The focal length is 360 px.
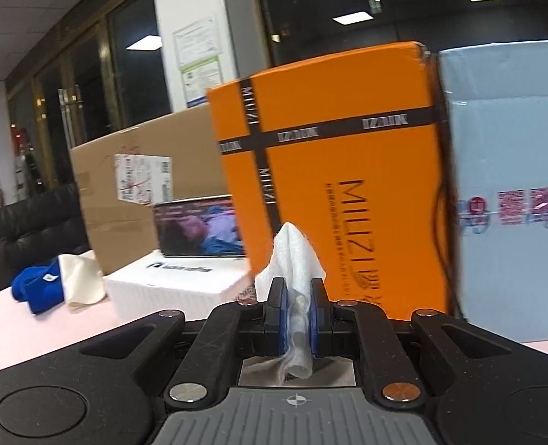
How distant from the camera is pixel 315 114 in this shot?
1.000ft

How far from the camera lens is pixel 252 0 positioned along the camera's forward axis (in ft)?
6.103

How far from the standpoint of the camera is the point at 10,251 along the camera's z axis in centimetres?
168.3

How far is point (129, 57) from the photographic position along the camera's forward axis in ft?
9.163

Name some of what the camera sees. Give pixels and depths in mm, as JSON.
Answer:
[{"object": "desk", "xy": [38, 328], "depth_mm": 538}, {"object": "white tissue", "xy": [293, 265], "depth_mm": 135}, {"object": "orange box", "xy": [344, 177], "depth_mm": 315}]

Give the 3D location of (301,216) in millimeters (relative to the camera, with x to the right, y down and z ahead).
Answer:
(26, -6, 346)

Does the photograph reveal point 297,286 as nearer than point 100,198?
Yes

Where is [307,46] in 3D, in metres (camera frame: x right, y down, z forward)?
(0.241, -1.302, 2.466)

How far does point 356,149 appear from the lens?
0.991 feet

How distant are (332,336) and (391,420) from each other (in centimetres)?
4.3

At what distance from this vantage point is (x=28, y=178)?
3.514m

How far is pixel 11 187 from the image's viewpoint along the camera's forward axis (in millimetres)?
3690

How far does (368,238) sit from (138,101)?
3.034 meters

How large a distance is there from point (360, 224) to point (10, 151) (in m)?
4.909

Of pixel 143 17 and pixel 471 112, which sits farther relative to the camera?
pixel 143 17

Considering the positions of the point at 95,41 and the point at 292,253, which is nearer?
the point at 292,253

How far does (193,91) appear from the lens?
1899 mm

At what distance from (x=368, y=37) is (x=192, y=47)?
1804 mm
